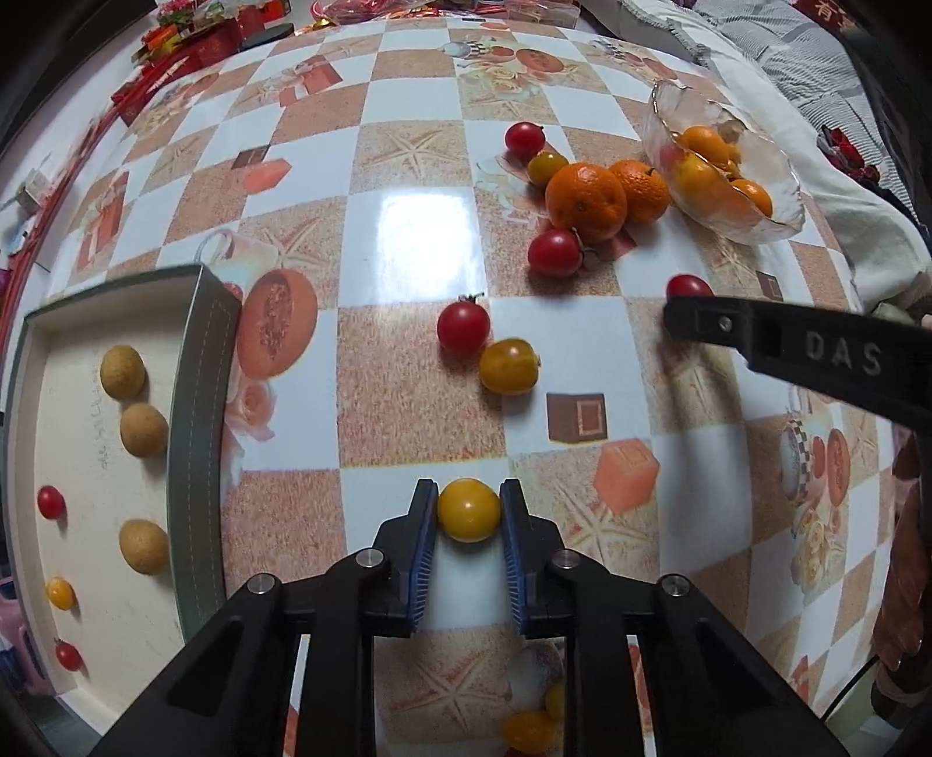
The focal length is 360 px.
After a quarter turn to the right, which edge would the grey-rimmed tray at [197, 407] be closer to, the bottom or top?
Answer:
top
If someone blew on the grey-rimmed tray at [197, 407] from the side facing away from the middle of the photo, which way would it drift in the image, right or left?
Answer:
right
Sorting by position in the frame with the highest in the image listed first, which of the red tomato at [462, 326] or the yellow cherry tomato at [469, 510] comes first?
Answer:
the red tomato
